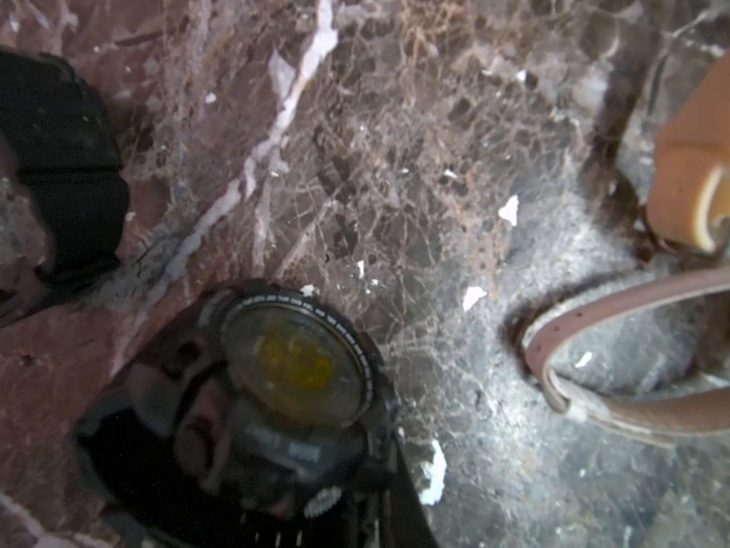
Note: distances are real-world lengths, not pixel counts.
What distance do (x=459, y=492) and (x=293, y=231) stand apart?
99mm

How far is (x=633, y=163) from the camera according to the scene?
0.092m

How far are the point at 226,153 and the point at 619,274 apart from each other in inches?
5.18

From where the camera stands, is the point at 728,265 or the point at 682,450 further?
the point at 682,450

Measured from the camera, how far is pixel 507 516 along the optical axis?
0.343 ft

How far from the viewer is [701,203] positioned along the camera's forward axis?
7.3 centimetres

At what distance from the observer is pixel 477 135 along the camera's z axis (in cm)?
9.5

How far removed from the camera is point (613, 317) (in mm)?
81

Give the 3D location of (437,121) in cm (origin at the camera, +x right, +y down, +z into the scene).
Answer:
(2.3, -4.5, 9.6)

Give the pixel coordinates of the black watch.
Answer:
(293, 366)

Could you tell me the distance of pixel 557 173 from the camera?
0.309ft

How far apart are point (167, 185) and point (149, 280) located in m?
0.031

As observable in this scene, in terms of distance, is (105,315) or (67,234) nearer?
(67,234)

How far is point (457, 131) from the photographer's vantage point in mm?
95

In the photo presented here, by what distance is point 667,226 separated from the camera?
0.083 metres

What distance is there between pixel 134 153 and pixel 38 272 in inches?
1.73

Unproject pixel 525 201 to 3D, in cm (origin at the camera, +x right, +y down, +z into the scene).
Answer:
(5.1, -2.2, 9.6)

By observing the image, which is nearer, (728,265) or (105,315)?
(728,265)
